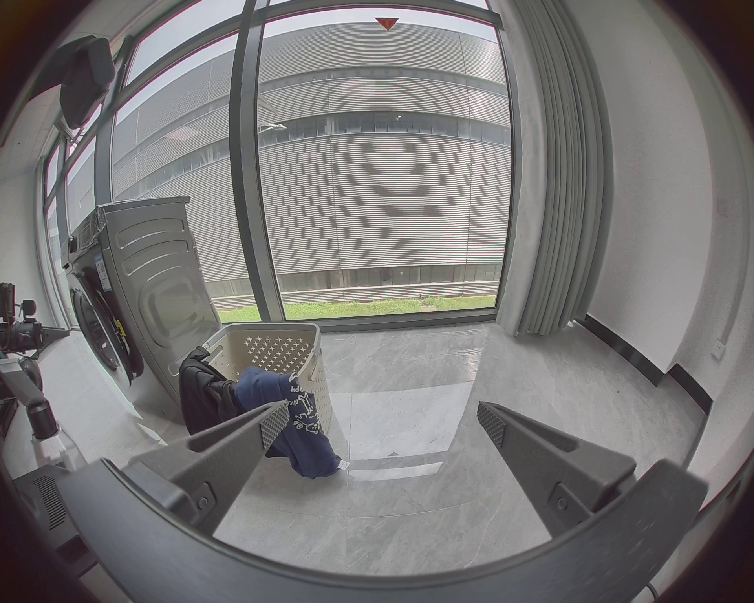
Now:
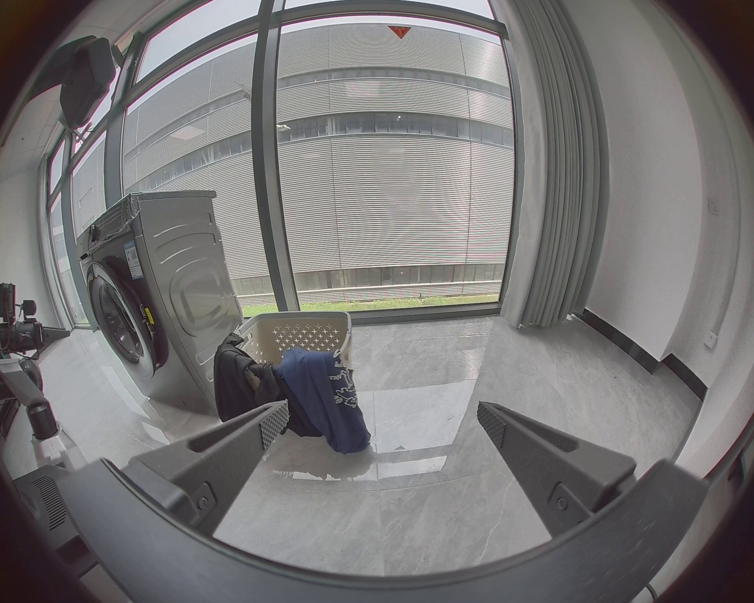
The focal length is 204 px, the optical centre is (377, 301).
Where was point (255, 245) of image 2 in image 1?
[237, 250]
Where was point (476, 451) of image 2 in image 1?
[458, 479]
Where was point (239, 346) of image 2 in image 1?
[206, 361]
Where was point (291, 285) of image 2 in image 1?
[275, 289]
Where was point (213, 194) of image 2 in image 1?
[187, 200]
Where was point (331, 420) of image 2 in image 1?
[292, 446]
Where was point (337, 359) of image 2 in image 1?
[293, 383]
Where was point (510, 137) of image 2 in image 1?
[509, 135]
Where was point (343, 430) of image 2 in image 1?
[306, 456]
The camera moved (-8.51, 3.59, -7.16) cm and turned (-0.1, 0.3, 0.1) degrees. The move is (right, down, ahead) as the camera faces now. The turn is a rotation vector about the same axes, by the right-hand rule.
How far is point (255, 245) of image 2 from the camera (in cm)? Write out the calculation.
In image 1: (237, 250)
Lens distortion: too large to triangulate
Depth by eye ≈ 110.3 cm
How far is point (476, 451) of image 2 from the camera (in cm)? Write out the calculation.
In image 1: (458, 479)
Lens distortion: too large to triangulate
Depth by eye ≈ 52.7 cm
